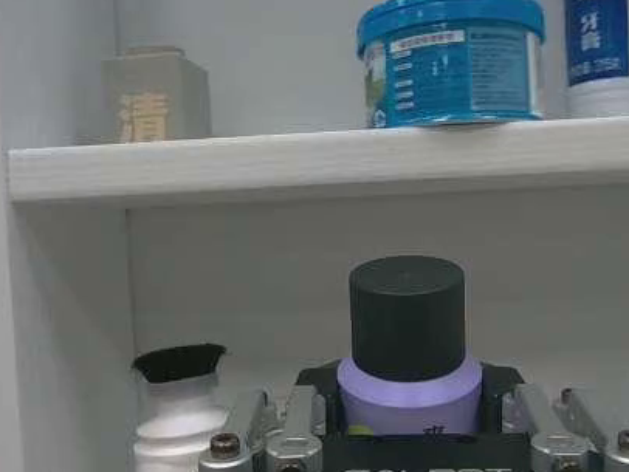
is the camera less than 3.5in away from point column 459, row 93
Return a boolean. false
So how far away from us is point column 532, row 259 in this picture? Roughly is fine. 11in
From this vantage point, how far off is point column 195, row 375? Roughly is fine. 9in
Point column 580, row 211 is how far from the camera? Roughly is fine. 11in
Distance of point column 11, row 348 from the lens? Roughly is fine. 8in
How much farther into the scene does point column 267, row 217 lie than point column 285, row 164? Roughly is fine. 4in
what is distance between point column 459, row 93 and point column 285, row 164
Roughly is fine. 2in
